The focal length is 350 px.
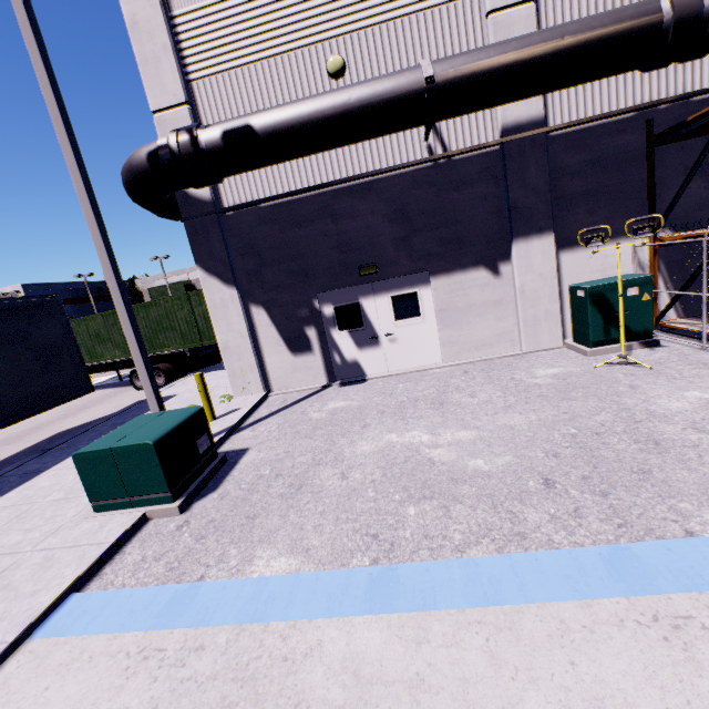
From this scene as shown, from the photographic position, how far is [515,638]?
252 cm

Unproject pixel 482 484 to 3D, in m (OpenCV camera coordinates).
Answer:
(1.57, 1.59, 4.34)

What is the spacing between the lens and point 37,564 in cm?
434

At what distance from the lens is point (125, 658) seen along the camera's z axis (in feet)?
9.79

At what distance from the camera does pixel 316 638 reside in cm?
282

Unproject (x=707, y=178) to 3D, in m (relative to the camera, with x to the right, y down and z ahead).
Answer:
(7.98, -3.97, 8.02)

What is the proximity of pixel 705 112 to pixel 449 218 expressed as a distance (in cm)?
485

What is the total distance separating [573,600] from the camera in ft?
8.86

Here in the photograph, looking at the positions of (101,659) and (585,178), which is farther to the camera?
(585,178)

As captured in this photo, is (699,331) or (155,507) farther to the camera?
(699,331)

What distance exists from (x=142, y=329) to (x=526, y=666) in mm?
16616

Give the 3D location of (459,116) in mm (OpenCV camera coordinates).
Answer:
(2189, -4970, 7414)

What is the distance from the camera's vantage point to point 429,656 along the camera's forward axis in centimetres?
252

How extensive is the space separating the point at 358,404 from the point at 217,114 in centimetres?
787

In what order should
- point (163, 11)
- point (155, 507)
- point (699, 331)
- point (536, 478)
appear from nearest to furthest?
point (536, 478) → point (155, 507) → point (699, 331) → point (163, 11)

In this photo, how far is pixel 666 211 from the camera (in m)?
7.75

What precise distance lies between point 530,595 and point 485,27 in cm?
1047

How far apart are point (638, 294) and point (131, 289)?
78147 millimetres

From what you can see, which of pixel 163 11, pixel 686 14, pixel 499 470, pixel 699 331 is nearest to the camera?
pixel 499 470

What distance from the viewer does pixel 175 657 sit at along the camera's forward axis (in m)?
2.90

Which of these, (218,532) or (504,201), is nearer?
(218,532)

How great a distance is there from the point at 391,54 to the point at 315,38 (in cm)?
181

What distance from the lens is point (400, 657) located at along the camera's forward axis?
255 cm
